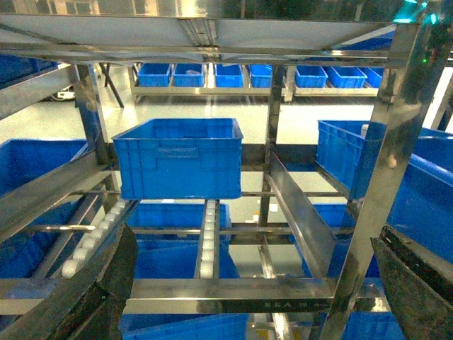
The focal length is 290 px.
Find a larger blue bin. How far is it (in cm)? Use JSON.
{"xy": [159, 216], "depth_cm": 128.4}
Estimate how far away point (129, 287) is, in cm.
9.6
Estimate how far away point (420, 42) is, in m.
0.255
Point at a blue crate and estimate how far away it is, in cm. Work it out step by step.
Pixel: (172, 159)
Endpoints: (119, 159), (241, 158)
Size in pixels = √((241 − 119)² + (159 − 158)²) = 122 px
True size ≈ 30.0 cm
Depth = focal length × true size ÷ size in pixels = 290 × 30.0 ÷ 122 = 71.3 cm
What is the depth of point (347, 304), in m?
0.445
